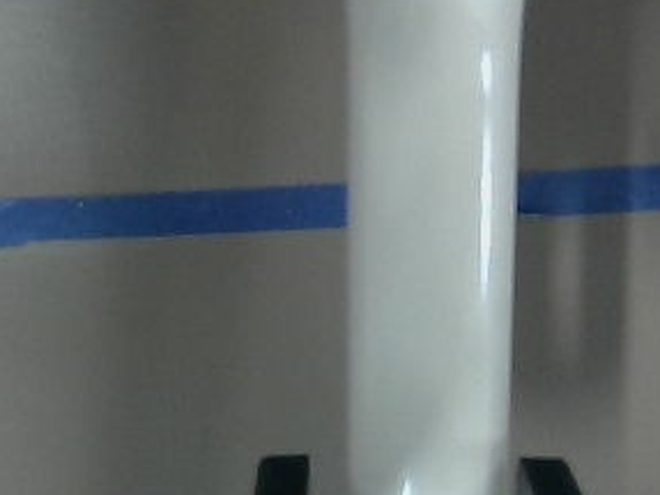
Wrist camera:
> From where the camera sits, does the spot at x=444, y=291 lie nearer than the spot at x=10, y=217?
yes
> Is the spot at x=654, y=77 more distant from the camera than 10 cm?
yes
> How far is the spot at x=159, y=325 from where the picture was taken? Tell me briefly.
Roughly 23.4 cm.
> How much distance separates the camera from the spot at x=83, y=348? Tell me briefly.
Approximately 23.8 cm.
